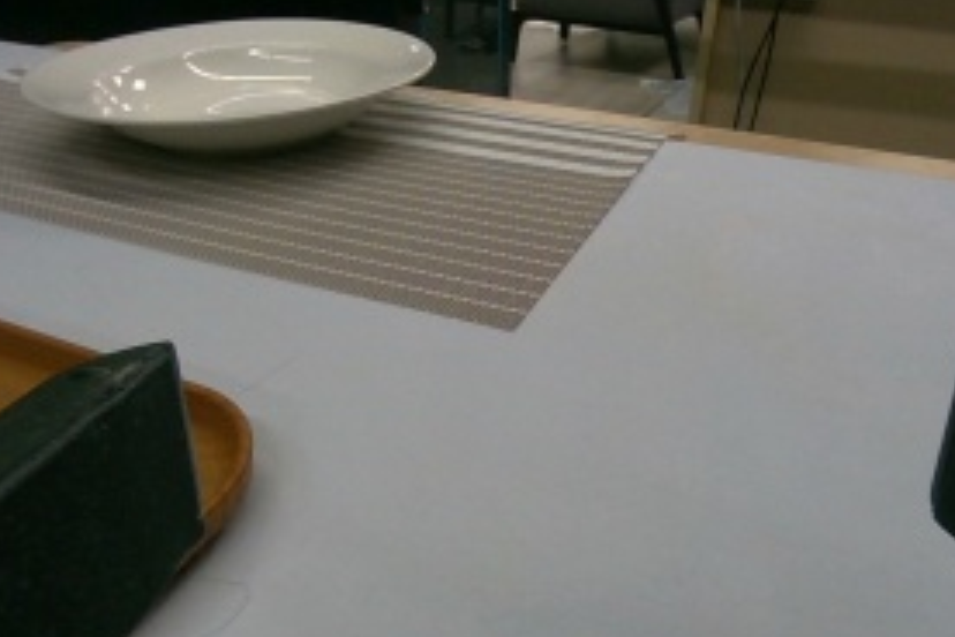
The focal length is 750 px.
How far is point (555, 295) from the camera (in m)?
0.263
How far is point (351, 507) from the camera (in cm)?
18.3
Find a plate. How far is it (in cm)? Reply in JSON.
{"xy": [233, 77], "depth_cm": 45.9}
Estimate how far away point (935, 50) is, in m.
1.283
